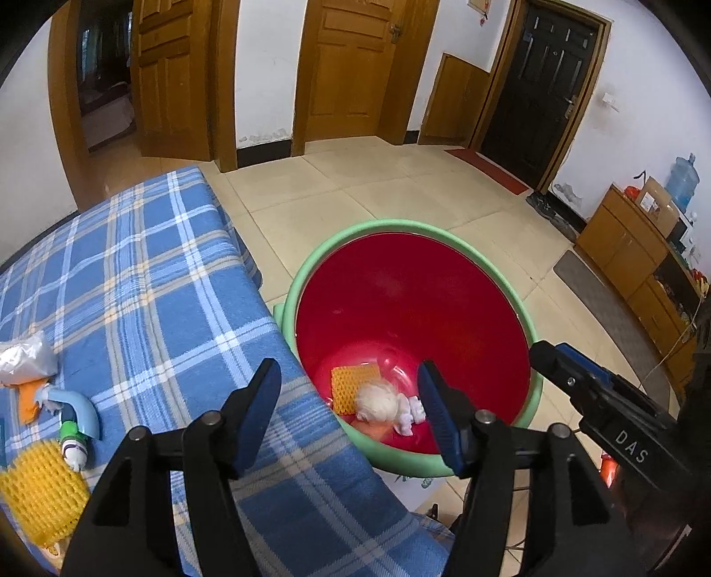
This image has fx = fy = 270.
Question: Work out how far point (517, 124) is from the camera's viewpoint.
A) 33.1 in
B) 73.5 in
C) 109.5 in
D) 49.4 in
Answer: B

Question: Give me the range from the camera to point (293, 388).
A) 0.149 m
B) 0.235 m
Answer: A

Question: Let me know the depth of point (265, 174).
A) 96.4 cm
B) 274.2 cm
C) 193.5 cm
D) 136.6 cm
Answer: D

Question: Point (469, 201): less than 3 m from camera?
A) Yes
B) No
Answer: A

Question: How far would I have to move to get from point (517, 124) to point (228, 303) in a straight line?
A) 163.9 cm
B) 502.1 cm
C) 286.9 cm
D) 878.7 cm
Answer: C

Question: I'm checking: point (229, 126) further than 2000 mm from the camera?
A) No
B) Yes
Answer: A

